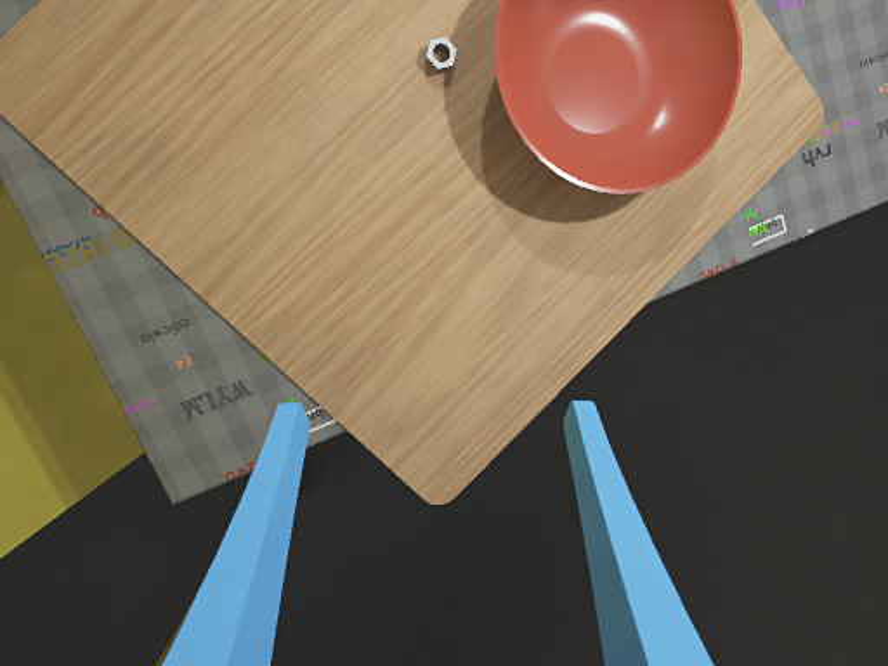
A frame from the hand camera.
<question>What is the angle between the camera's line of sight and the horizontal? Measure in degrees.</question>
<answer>79°</answer>
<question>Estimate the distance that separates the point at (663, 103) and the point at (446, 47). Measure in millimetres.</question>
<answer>171 millimetres</answer>
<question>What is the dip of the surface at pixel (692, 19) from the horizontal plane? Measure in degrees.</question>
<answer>49°</answer>
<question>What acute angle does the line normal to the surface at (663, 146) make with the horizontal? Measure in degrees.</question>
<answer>48°</answer>
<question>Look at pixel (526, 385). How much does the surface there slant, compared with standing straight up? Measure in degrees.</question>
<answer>90°</answer>
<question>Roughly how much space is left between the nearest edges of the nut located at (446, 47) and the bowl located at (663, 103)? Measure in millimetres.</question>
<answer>32 millimetres</answer>
